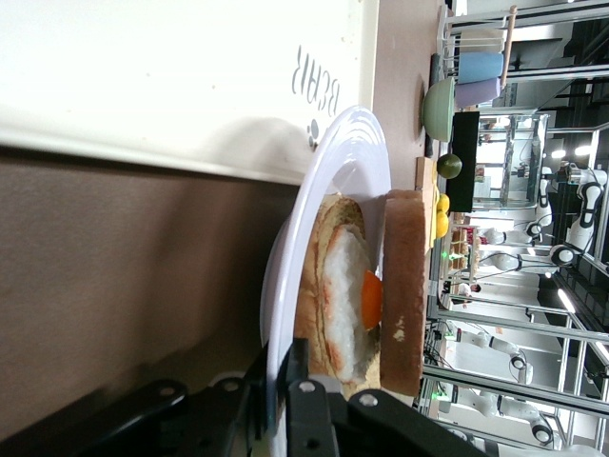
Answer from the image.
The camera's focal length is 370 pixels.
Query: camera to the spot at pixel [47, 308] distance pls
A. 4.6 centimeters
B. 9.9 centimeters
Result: B
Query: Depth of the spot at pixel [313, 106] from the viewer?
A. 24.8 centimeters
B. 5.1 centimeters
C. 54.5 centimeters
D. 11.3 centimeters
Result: A
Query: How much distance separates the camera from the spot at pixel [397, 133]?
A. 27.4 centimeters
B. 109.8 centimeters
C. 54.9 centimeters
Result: C
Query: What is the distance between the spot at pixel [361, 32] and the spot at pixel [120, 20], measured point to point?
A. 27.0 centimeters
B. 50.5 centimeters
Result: A
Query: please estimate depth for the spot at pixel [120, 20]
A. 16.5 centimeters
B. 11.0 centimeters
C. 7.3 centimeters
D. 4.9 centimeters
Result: B
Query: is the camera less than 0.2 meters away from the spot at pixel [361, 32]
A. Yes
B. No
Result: B
